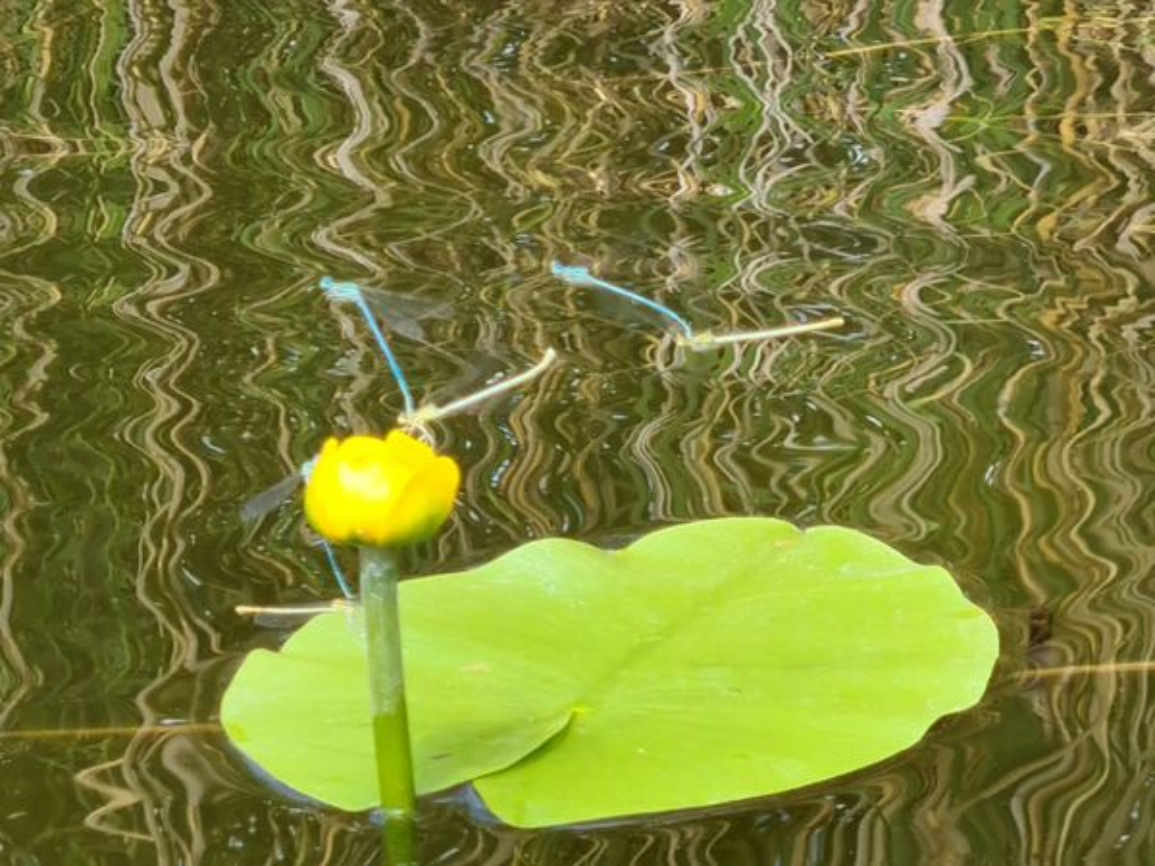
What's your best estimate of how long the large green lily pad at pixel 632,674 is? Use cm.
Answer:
Approx. 19.1 cm
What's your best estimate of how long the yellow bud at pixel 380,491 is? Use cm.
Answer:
Approx. 3.3 cm
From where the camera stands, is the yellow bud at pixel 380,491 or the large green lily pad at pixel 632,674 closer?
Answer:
The yellow bud
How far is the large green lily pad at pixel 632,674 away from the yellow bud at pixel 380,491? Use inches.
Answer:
Approx. 4.8 in
